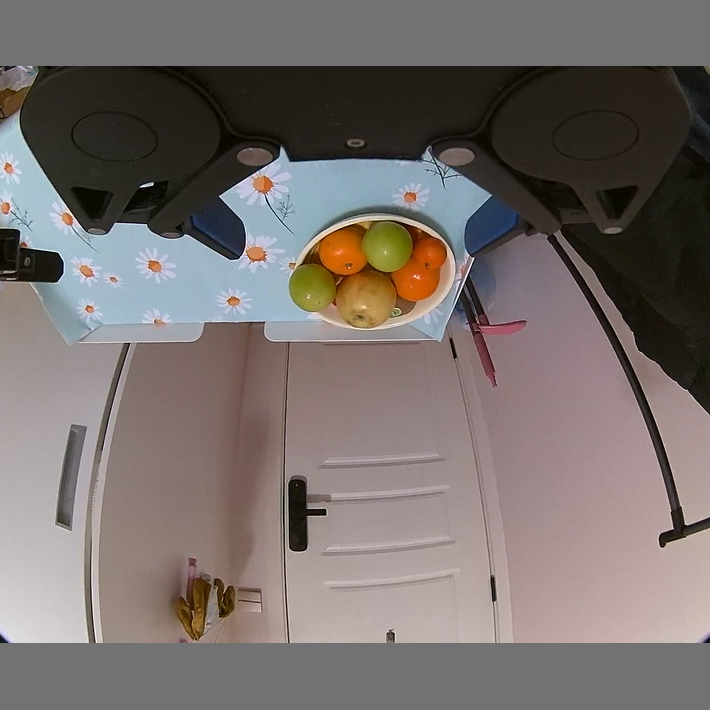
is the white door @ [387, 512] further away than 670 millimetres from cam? yes
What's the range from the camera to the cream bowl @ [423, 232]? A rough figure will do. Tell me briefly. Roughly 365 millimetres.
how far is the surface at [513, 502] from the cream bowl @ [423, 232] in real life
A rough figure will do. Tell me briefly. About 1093 millimetres.
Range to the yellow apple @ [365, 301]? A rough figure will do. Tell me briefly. Roughly 378 millimetres.
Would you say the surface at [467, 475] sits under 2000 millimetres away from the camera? yes
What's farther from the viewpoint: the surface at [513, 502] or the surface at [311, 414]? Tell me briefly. The surface at [311, 414] is the farther one.
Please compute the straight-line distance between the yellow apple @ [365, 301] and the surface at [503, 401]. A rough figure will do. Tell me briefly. ~1013 millimetres
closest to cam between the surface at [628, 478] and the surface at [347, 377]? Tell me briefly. The surface at [628, 478], I think.
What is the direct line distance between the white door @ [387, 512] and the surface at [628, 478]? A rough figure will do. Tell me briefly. Roughly 851 millimetres.
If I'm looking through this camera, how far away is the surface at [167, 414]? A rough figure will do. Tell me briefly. Somewhere near 703 millimetres.
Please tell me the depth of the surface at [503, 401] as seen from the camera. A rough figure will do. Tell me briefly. I'd estimate 1196 millimetres.
